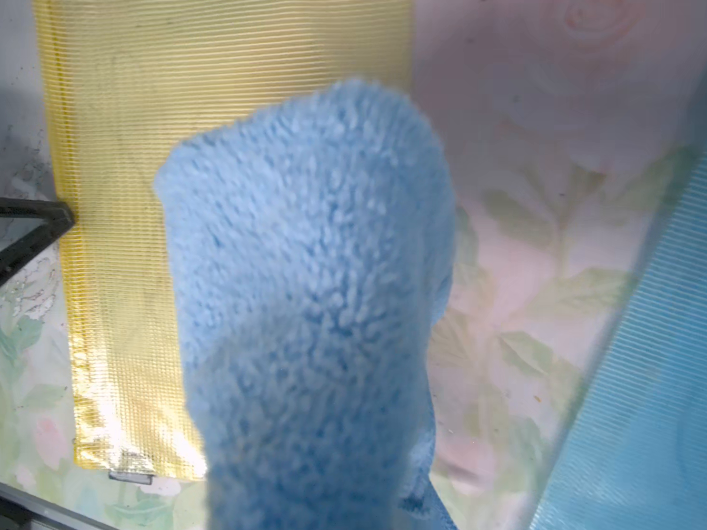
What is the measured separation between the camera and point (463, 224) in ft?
0.658

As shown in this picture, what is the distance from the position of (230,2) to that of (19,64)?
162mm

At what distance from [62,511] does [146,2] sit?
38.4cm

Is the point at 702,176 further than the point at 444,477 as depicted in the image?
No

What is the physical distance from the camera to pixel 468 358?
0.693ft

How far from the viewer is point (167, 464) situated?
241mm

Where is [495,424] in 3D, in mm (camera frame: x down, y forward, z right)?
(96, 216, 90)

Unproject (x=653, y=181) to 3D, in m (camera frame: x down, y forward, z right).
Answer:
(-0.043, 0.189, 0.162)

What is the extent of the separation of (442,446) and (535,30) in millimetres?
239

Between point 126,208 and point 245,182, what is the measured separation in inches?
8.42

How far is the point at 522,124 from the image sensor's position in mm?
190

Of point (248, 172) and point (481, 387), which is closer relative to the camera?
point (248, 172)

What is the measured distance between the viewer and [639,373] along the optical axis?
20.3cm

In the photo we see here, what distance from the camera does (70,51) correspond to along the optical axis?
0.201m

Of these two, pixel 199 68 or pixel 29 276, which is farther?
pixel 29 276

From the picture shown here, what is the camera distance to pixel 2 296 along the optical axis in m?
0.232

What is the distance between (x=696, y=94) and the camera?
182 millimetres

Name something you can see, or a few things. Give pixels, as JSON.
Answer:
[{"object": "cloth", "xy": [309, 278]}]
